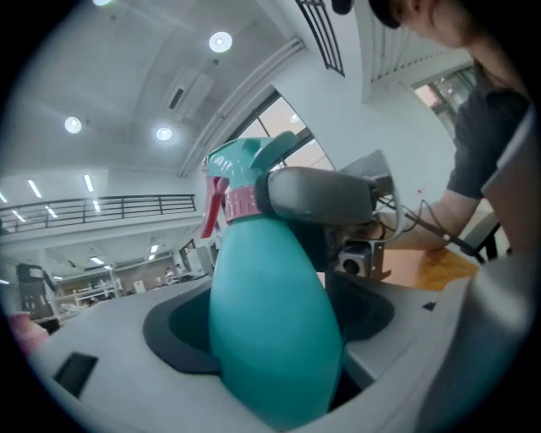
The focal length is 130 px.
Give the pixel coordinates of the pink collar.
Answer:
[243,203]

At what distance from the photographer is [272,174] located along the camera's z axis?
62mm

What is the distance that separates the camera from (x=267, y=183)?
0.064 metres

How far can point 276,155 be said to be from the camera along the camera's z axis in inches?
3.24

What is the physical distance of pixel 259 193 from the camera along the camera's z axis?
67mm
